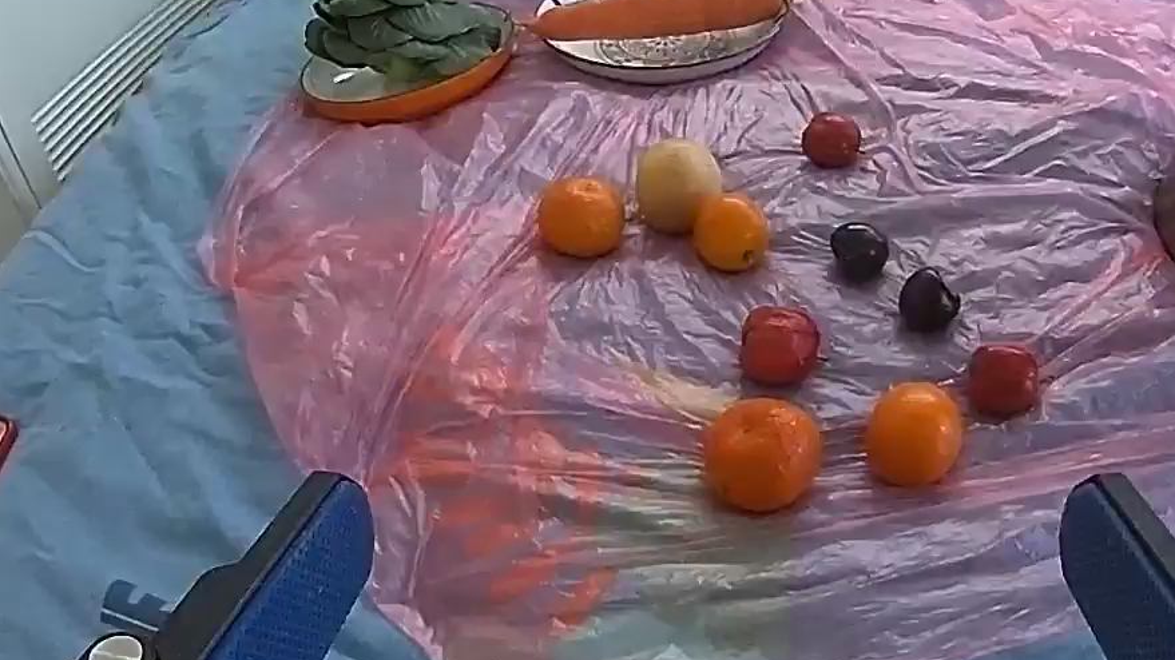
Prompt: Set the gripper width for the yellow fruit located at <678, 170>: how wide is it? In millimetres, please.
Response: 45 mm.

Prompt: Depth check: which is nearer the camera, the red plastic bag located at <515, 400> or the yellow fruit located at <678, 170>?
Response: The red plastic bag.

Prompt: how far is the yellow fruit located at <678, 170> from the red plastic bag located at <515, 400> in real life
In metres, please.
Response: 0.149 m.

